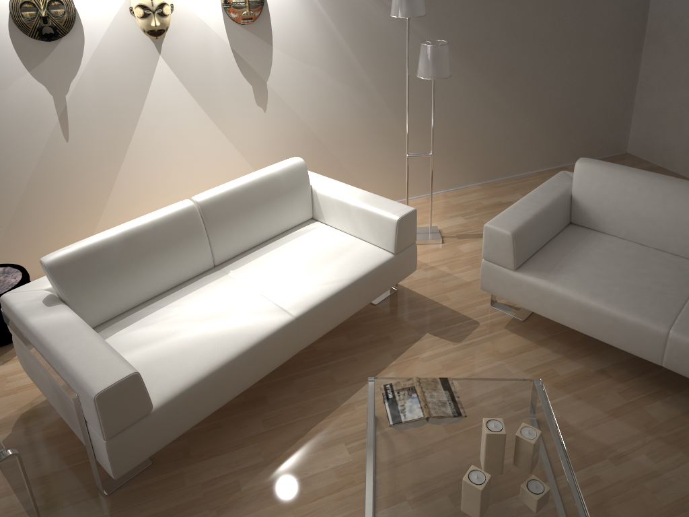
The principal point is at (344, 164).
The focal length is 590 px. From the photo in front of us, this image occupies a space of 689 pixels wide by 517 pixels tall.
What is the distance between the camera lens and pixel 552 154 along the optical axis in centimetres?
489

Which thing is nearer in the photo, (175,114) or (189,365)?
(189,365)

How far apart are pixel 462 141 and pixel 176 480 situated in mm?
3043

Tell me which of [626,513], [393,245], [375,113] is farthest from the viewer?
[375,113]

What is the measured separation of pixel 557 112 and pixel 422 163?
4.08 ft

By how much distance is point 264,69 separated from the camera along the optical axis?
3.73 m

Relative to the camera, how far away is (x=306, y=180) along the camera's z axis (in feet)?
11.0

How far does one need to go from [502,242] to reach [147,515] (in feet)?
6.17

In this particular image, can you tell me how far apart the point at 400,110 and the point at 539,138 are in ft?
4.38

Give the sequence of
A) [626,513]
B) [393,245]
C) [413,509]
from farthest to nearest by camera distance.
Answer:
[393,245], [626,513], [413,509]

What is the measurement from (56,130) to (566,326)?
3.01 metres

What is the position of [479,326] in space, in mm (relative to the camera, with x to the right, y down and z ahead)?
(706, 847, 3082)

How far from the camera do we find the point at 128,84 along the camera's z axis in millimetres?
3452

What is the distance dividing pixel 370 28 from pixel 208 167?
1.40 meters

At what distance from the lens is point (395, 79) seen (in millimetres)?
4099

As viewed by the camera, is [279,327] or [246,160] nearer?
[279,327]

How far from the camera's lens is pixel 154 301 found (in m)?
2.72

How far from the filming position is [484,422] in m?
1.95

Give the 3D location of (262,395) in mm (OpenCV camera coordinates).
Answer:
(-373, 1053, 2685)

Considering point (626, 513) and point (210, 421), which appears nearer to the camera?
point (626, 513)

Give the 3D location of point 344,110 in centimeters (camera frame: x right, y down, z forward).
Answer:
(0, -37, 403)

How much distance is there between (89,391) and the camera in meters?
1.96

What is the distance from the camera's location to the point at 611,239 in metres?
3.07
